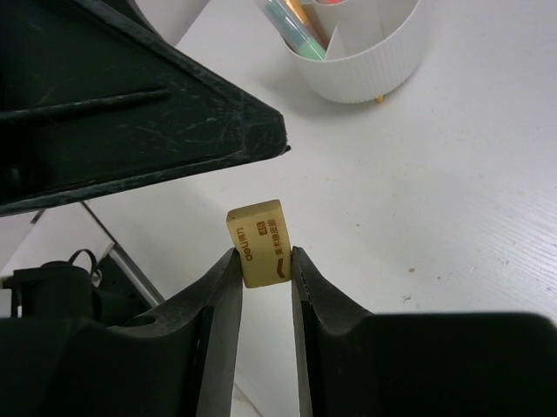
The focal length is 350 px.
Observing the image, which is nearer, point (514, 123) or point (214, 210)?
point (514, 123)

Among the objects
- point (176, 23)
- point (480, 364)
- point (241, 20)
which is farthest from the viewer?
point (176, 23)

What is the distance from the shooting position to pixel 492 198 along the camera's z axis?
12.50 inches

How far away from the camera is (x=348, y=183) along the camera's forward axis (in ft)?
1.25

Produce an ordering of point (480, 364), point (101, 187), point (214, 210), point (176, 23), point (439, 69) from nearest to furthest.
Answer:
1. point (480, 364)
2. point (101, 187)
3. point (439, 69)
4. point (214, 210)
5. point (176, 23)

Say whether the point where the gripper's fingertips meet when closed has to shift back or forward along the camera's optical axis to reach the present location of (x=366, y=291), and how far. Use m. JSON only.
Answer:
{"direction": "forward", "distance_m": 0.190}

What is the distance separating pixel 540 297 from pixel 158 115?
0.32 meters

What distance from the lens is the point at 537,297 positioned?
0.921 ft

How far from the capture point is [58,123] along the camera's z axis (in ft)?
0.31

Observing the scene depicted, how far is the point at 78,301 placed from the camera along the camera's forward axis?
348 millimetres

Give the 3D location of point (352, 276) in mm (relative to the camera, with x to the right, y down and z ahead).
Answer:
(74, 67, 349)

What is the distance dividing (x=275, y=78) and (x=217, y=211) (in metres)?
0.20

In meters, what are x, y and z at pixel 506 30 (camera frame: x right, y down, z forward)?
(0.240, -0.192, 0.361)

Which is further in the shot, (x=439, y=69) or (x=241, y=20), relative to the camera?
(x=241, y=20)

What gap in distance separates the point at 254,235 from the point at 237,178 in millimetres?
323

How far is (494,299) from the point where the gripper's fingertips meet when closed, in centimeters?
24.4

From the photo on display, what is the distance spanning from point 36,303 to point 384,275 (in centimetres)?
33.4

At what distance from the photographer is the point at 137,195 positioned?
1.715 feet

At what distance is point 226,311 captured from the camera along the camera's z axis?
100 millimetres

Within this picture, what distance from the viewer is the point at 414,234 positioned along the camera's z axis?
33.7cm

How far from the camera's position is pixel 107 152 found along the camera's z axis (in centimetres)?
9.7

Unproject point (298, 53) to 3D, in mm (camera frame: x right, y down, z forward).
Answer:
(20, -167, 363)

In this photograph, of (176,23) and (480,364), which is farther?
(176,23)

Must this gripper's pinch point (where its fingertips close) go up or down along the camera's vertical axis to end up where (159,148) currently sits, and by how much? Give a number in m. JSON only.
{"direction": "up", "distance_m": 0.037}

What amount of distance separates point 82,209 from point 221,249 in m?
0.30

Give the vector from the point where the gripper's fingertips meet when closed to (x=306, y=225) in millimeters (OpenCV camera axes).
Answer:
(35, -3, 239)

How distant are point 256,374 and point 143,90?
33.5 cm
